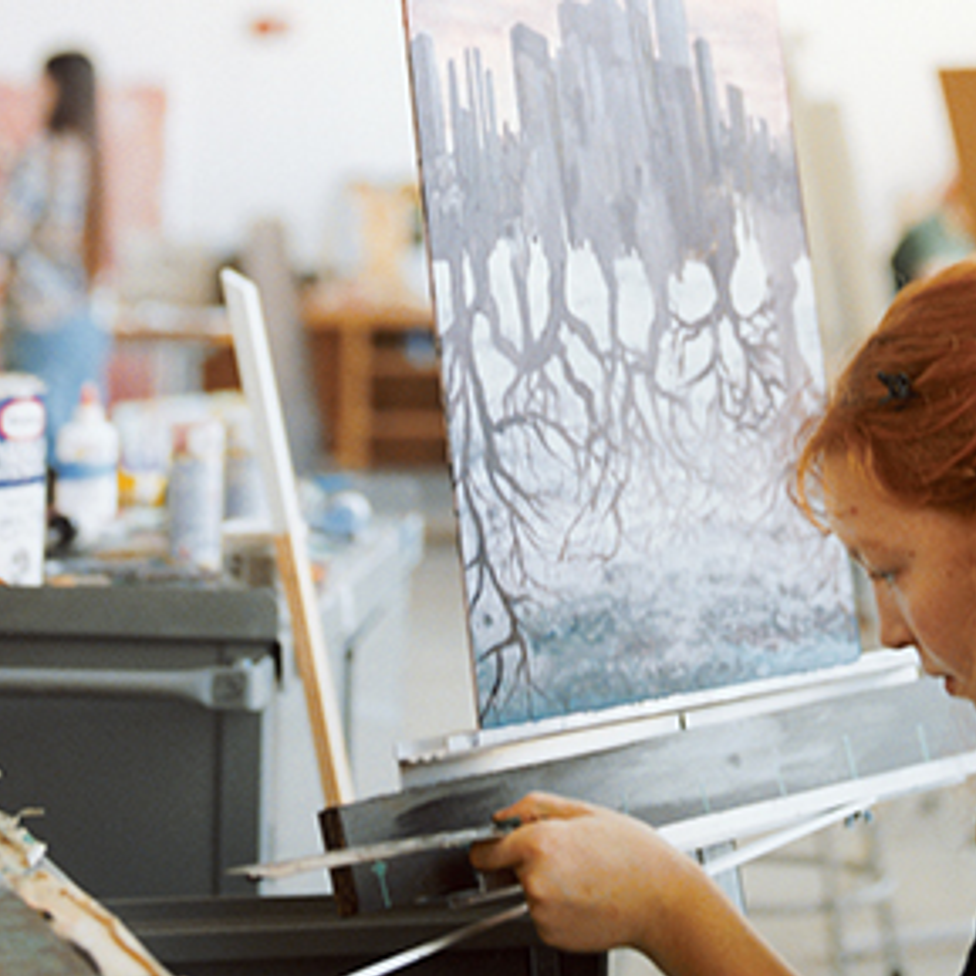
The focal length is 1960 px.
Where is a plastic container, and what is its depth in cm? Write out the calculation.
Position in the image: (89, 467)
Opposite edges: (86, 542), (89, 383)
Span in the image = √((89 - 86)² + (542 - 383)²) = 159 px
Actual span ≈ 17.6 cm
Distance = focal length × actual span / span in the image = 1960 × 17.6 / 159 = 217.0 cm
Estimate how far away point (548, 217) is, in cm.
166.5
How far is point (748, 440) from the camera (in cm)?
176.5
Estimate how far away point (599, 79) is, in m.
1.71
